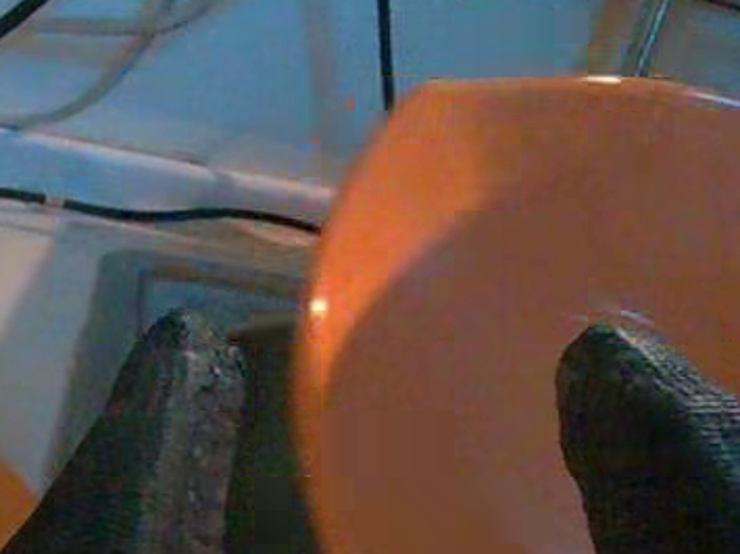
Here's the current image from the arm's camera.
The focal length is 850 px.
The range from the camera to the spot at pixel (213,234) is 48.4cm.
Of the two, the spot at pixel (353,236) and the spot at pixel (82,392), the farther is the spot at pixel (82,392).
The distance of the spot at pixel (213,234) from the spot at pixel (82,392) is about 19.4cm.
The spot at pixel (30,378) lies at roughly 30.2cm from the camera.
